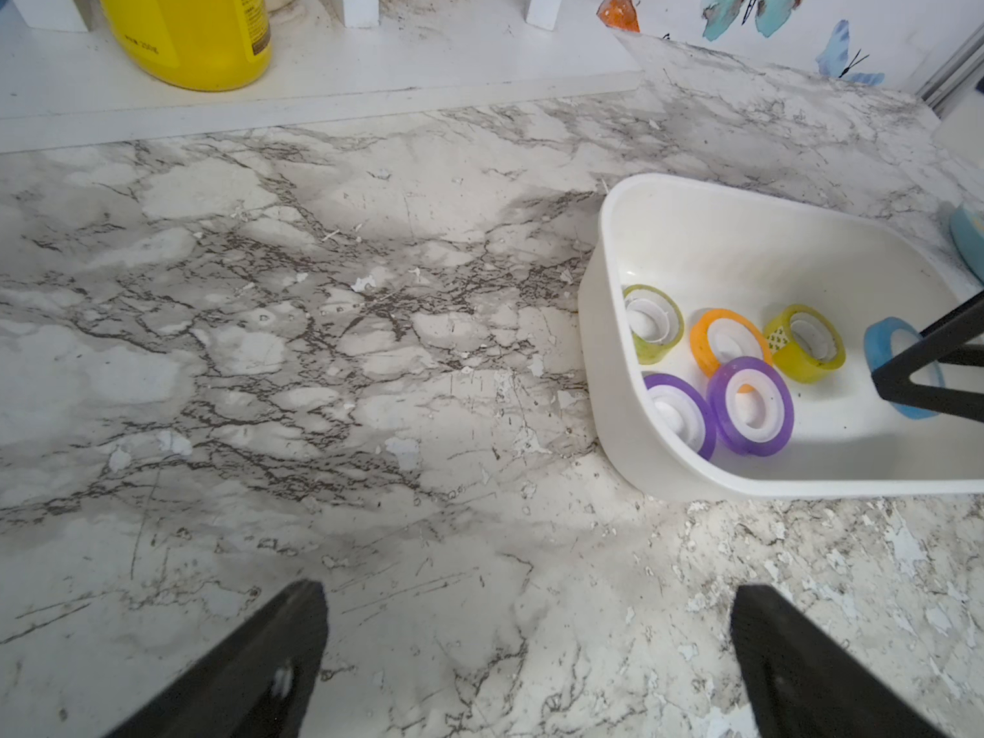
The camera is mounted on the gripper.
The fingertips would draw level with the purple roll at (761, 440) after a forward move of 13.7 cm.
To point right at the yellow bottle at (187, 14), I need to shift 15.9 cm left and 13.0 cm up.
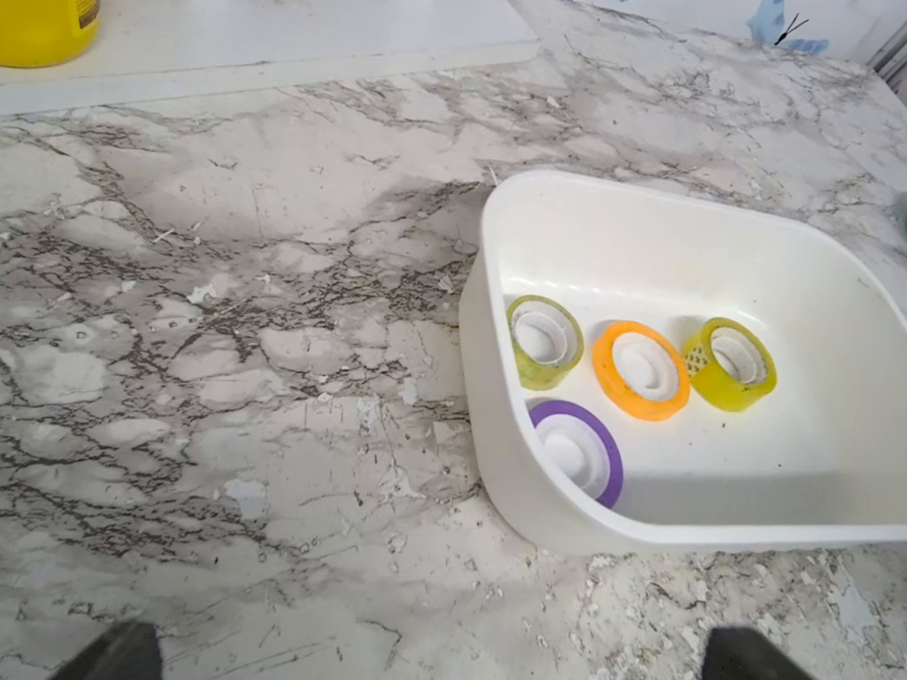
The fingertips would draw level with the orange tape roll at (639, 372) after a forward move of 19.9 cm.
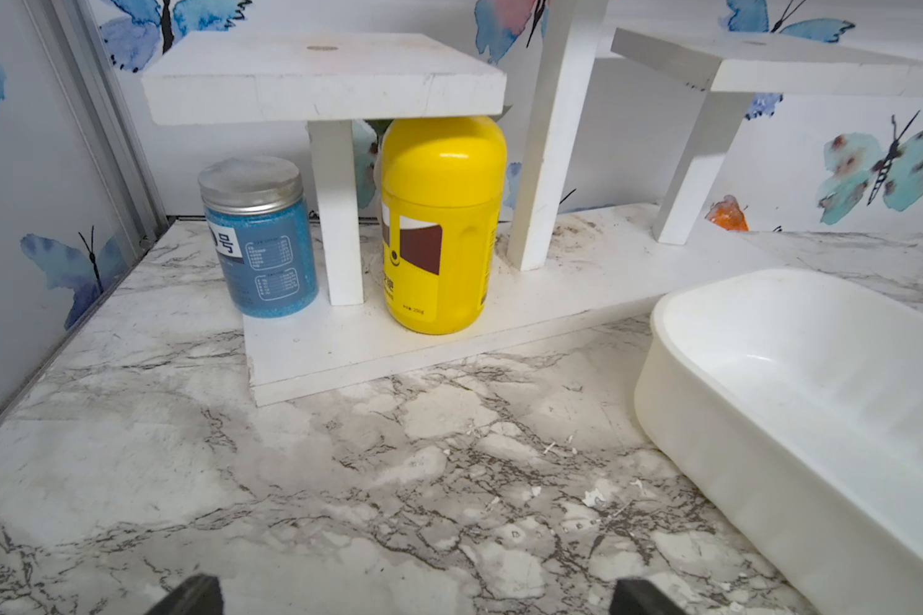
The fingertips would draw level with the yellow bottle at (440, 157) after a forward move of 17.0 cm.
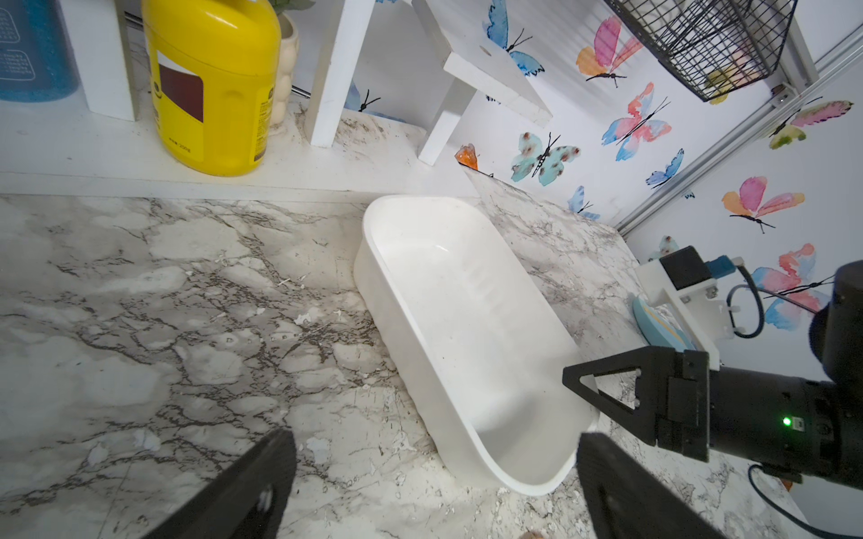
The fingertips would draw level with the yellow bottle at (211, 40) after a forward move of 15.2 cm.
